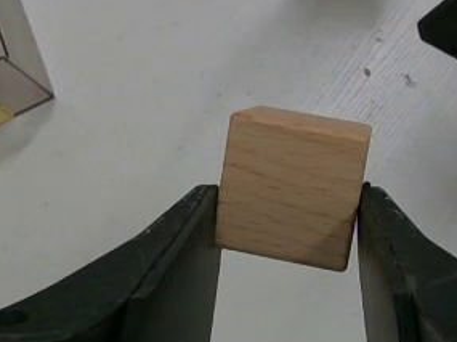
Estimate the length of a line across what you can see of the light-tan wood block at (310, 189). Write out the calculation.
Real span ≈ 2.9 cm
Edge pixels: (222, 175), (358, 198)
Apparent span = √((358 - 222)² + (198 - 175)²) = 138 px
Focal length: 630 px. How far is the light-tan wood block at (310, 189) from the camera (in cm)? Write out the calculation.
Depth = focal length × real span / apparent span = 630 × 2.9 / 138 = 13.2 cm
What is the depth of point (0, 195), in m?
0.41
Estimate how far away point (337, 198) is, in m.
0.13
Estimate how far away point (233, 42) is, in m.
0.43
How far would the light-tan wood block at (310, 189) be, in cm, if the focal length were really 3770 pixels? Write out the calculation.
Depth = focal length × real span / apparent span = 3770 × 2.9 / 138 = 79.2 cm
